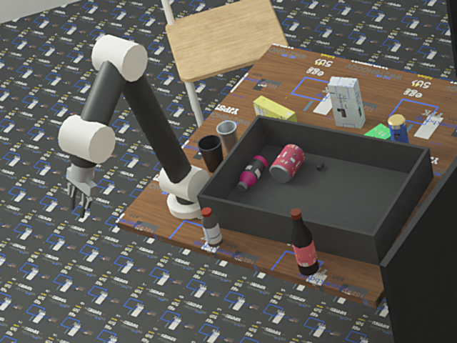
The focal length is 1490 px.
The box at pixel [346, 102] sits 15.6 feet from the camera.
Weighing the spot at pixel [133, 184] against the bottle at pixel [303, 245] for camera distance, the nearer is the bottle at pixel [303, 245].
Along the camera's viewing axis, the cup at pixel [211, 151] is 15.5 feet out.
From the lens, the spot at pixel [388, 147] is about 15.0 feet away.
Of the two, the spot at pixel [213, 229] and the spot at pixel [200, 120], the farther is the spot at pixel [200, 120].
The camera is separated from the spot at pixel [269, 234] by 14.7 feet.
